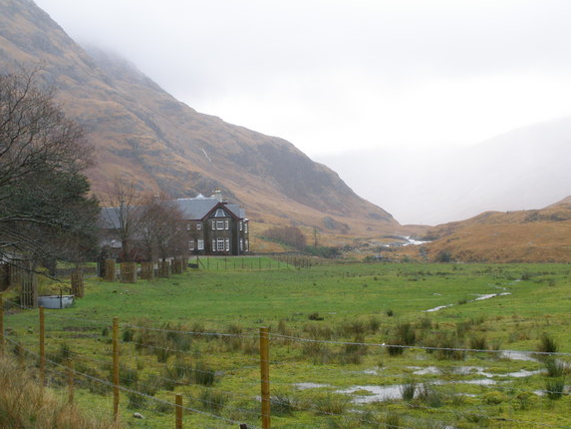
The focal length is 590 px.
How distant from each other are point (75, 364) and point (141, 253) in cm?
4860

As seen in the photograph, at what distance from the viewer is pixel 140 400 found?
1072 centimetres

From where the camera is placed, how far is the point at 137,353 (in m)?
15.6

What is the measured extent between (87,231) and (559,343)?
13.8 meters

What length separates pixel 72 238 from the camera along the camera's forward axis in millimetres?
35108

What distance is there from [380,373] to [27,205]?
11.6m

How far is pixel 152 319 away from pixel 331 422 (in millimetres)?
14915

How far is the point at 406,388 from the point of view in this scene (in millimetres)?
10485

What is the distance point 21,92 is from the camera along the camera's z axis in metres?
19.6

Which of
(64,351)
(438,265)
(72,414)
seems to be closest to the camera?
(72,414)

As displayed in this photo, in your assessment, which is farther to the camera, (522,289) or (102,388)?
(522,289)

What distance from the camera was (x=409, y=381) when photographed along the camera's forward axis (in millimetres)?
10969

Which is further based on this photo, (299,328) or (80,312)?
(80,312)

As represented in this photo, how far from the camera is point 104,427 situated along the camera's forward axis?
6.84 metres

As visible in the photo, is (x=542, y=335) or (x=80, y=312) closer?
(x=542, y=335)

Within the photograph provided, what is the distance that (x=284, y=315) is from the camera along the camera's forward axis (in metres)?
24.7

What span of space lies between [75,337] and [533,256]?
73.3 meters

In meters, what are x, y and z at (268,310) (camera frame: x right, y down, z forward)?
(-0.78, 4.43, 27.08)

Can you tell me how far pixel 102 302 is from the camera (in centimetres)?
3046

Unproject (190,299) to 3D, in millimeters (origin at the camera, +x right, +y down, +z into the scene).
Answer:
(-5273, 4751, 32835)

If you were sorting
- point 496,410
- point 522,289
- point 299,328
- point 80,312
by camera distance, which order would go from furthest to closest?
point 522,289
point 80,312
point 299,328
point 496,410

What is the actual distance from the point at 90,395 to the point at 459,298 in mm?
24758

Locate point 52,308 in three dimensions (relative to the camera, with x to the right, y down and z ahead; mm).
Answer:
(-10860, 4389, 27471)
